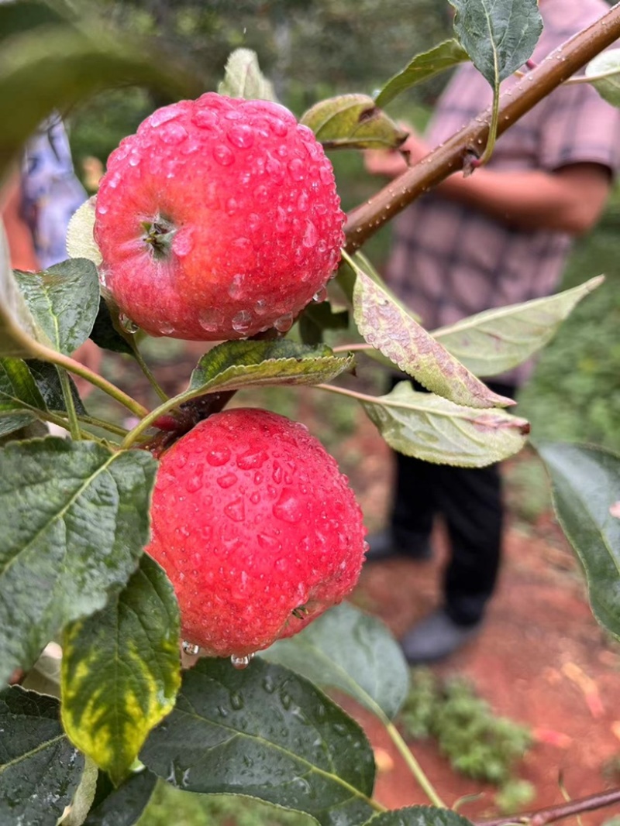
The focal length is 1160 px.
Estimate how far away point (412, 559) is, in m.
4.135
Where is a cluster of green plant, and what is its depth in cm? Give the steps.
Position in the image: (465, 728)
Opposite edges: (411, 688), (531, 790)
Apparent span = √((531 − 411)² + (790 − 688)²) = 157 px
Real span ≈ 46.7 cm
Depth = focal length × real span ÷ apparent span = 1160 × 46.7 ÷ 157 = 345.0 cm
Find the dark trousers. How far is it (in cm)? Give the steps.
Position in the image: (460, 519)
Opposite edges: (473, 621), (487, 383)
Apparent span = √((487 − 473)² + (621 − 383)²) = 238 px
Real span ≈ 73.9 cm
Depth = focal length × real span ÷ apparent span = 1160 × 73.9 ÷ 238 = 360.2 cm
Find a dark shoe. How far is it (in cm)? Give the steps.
Position in the image: (436, 638)
Opposite edges: (403, 650), (481, 621)
Apparent span = √((481 − 403)² + (650 − 621)²) = 83 px
Real span ≈ 26.7 cm
Depth = focal length × real span ÷ apparent span = 1160 × 26.7 ÷ 83 = 373.2 cm
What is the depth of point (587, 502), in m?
1.805
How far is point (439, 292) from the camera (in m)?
3.333
